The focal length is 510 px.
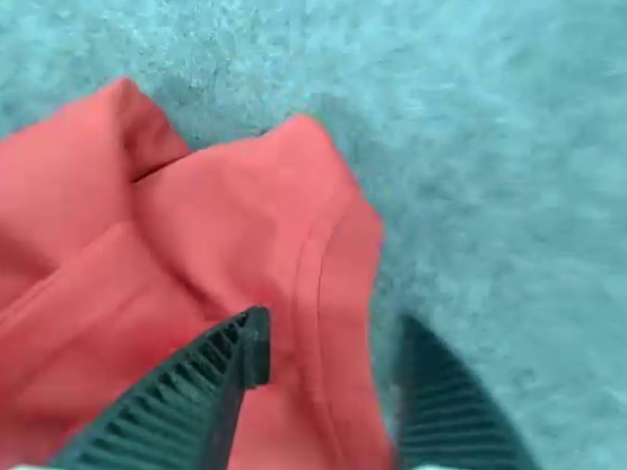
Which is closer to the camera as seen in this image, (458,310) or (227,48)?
(227,48)

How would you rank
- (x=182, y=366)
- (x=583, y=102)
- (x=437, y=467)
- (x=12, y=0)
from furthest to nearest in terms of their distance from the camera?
1. (x=583, y=102)
2. (x=12, y=0)
3. (x=182, y=366)
4. (x=437, y=467)

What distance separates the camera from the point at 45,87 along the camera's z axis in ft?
0.58

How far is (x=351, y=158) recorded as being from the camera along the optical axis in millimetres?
188

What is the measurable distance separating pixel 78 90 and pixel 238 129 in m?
0.06

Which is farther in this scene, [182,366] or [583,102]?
[583,102]

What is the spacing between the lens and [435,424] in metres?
0.09

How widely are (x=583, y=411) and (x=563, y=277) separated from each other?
59 millimetres

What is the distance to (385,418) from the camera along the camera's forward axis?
200mm

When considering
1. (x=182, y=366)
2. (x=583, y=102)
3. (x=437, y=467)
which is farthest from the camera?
(x=583, y=102)

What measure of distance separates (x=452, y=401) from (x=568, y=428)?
15.0cm

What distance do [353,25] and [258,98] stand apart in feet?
0.14

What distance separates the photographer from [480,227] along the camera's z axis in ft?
0.64

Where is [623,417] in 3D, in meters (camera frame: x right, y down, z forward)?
(0.130, 0.076, 0.215)

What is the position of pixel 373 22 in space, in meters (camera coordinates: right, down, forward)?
(0.021, -0.075, 0.181)

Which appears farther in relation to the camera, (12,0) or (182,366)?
(12,0)

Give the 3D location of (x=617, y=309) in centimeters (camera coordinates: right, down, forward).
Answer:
(12.2, 3.0, 20.6)

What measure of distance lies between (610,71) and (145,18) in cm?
16.9

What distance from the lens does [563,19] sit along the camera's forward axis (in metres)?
0.19

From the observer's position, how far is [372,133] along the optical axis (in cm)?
18.7

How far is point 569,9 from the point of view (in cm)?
18.7

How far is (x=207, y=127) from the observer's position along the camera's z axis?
182 mm
